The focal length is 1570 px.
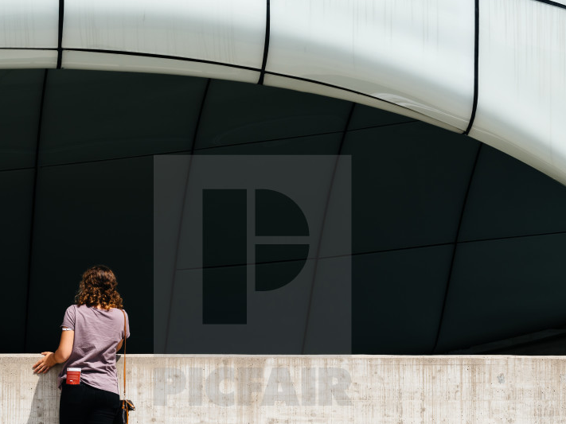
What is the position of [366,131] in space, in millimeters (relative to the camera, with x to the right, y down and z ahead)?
(1197, -1152, 22505)

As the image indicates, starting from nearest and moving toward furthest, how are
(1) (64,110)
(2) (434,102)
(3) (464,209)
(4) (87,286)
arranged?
(4) (87,286)
(2) (434,102)
(1) (64,110)
(3) (464,209)

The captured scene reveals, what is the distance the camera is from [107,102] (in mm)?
20443

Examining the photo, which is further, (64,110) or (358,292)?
(358,292)

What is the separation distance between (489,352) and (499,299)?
2.75 m

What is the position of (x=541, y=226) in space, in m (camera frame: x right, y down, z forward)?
(4.06, 0.23, 24.69)

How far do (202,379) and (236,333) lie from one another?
12045mm

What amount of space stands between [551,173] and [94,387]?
676cm

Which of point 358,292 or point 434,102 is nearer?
point 434,102

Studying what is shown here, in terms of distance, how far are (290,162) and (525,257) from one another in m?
4.75

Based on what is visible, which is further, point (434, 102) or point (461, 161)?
point (461, 161)

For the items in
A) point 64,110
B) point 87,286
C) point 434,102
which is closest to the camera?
point 87,286

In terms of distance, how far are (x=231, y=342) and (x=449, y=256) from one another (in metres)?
3.72

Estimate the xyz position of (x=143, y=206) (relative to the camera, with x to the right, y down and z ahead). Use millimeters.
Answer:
(-1999, -80, 22456)

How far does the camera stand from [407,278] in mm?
24777

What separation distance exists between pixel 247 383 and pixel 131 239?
11123 millimetres

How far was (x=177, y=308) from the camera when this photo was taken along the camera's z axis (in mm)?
23654

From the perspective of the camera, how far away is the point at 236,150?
22.0 meters

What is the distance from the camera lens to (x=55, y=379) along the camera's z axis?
1169 centimetres

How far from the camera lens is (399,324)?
25.4m

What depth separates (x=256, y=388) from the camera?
12.0 metres

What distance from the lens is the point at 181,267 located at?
23.2 metres

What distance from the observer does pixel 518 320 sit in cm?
2594
